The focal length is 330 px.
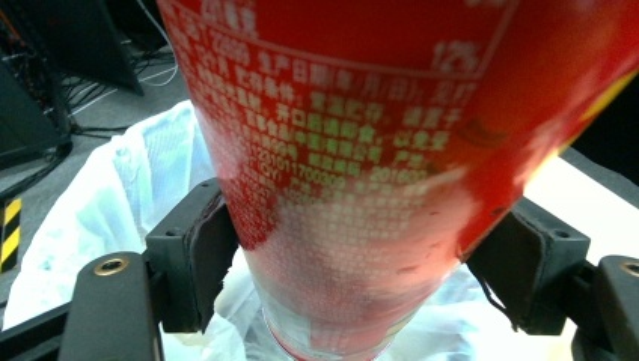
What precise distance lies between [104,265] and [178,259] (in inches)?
0.56

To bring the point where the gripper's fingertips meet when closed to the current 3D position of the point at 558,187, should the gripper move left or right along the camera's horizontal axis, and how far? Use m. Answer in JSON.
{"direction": "right", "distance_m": 0.402}

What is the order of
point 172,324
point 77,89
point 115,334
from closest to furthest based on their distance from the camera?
point 115,334
point 172,324
point 77,89

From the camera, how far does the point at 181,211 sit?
0.08m

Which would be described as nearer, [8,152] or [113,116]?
[8,152]

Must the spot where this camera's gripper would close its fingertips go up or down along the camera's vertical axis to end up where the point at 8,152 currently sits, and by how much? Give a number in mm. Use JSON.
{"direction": "up", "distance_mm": 117}

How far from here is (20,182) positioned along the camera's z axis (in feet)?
4.15

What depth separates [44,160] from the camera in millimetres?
1359

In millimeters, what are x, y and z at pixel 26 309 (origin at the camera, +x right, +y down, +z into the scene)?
(-129, 56, 143)

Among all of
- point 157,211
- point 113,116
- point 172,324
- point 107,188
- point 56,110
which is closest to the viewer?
point 172,324

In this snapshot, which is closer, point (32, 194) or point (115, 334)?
point (115, 334)

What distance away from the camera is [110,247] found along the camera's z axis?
7.51 inches

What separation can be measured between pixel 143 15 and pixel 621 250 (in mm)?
2128

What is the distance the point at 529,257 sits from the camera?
0.245 ft

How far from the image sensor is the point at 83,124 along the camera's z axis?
1.56 meters

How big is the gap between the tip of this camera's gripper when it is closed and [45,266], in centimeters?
15.2

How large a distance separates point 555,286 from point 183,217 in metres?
0.09

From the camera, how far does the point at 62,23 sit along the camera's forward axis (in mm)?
1413

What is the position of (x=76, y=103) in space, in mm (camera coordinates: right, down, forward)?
(-1249, -400, 1662)

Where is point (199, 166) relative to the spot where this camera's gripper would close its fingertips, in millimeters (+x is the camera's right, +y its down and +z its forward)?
(-106, -19, 149)

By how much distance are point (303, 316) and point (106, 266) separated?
0.05 metres

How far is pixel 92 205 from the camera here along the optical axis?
0.18 metres

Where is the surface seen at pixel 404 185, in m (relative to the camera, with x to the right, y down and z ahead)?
(0.012, 0.001, 0.046)

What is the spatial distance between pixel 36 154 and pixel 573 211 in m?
1.78

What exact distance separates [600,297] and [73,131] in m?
1.90

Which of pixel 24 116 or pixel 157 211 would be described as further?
pixel 24 116

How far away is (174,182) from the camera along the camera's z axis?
0.25 meters
